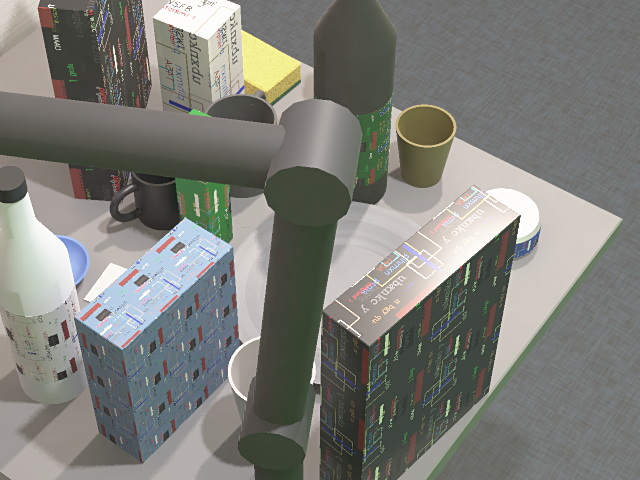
| the cup located at column 424, row 132 tip-to-tip length (centimetres) | 10 |
| width across the cup located at column 424, row 132 (centimetres) | 6 |
| the box located at column 198, row 53 depth value (centimetres) | 150 |
